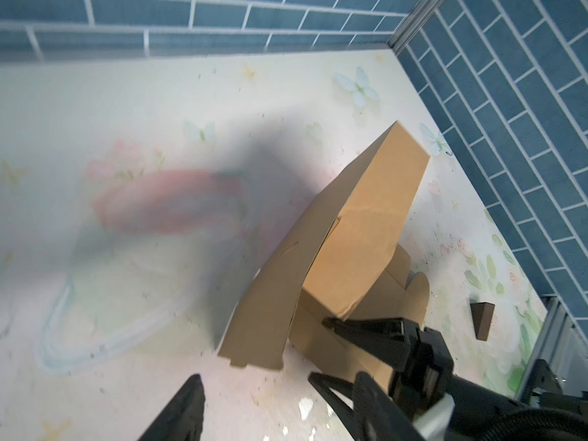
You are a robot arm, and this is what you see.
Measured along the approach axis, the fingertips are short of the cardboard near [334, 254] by 93 millimeters.
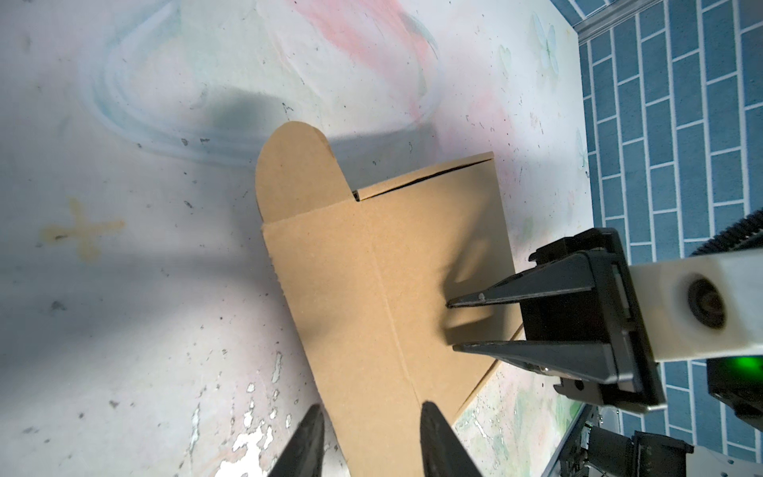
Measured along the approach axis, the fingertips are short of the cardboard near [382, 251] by 69 millimeters.
